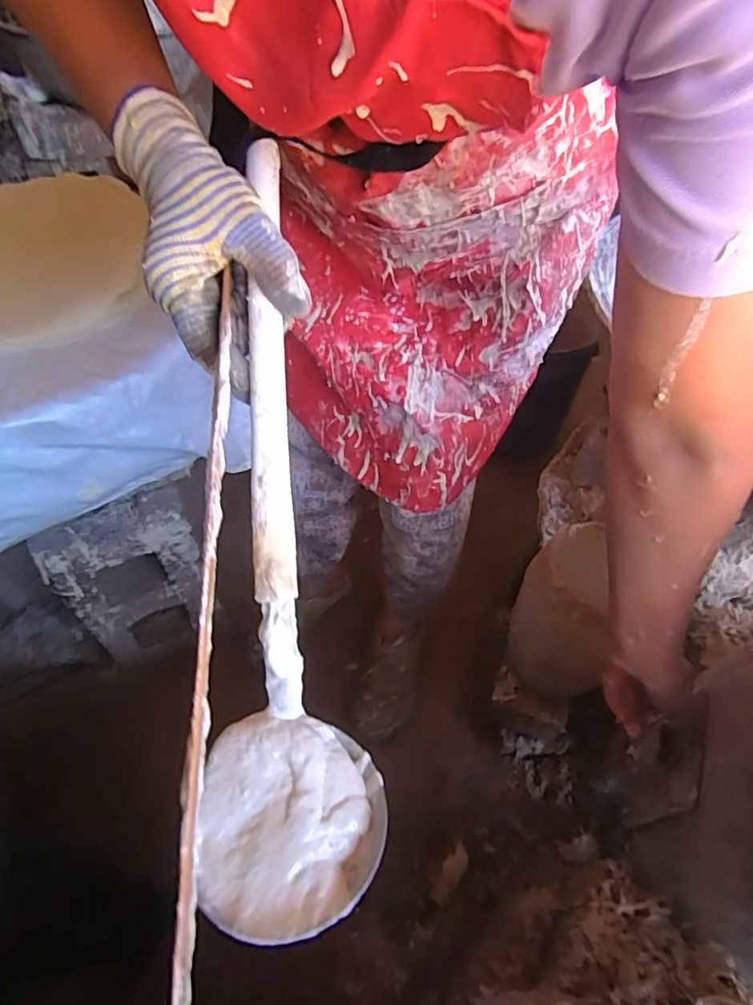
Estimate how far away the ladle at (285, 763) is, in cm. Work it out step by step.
Opposite edges: (255, 283), (250, 946)
True size: about 34.8 cm
Apparent size = sqrt((255 - 250)^2 + (946 - 283)^2) = 663 px
Focal length: about 570 px
Distance = focal length * true size / apparent size = 570 * 34.8 / 663 = 29.9 cm
